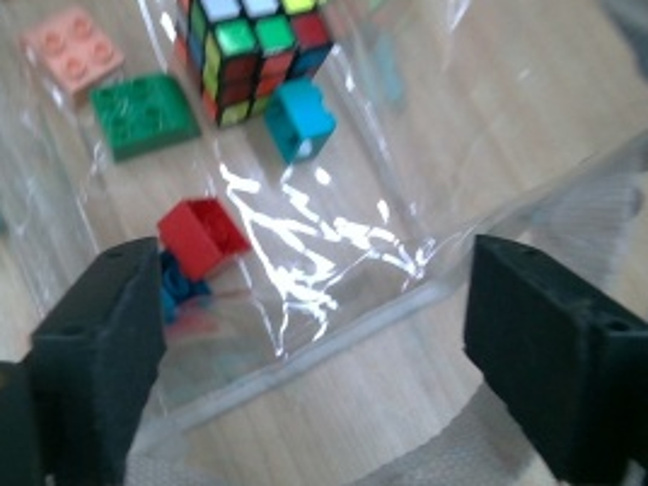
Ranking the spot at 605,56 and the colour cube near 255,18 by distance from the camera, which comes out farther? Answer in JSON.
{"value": "spot at 605,56"}

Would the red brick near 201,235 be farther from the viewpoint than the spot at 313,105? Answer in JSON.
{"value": false}

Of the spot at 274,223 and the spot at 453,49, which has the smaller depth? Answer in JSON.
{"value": "spot at 274,223"}

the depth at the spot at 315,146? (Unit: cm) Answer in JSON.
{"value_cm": 27}

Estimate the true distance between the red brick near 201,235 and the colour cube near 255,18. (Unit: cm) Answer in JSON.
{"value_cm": 10}

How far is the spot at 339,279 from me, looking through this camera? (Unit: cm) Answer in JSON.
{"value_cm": 27}

